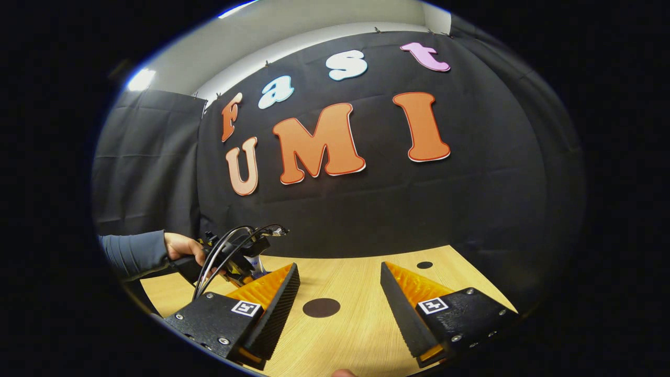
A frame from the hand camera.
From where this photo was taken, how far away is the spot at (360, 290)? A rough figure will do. 38 cm, roughly.
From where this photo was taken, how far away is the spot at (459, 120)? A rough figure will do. 43 cm, roughly.
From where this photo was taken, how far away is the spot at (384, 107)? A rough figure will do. 52 cm, roughly.
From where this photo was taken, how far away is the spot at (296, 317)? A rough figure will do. 27 cm, roughly.
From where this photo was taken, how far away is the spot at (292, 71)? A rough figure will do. 65 cm, roughly.
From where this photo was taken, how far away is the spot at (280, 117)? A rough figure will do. 68 cm, roughly.
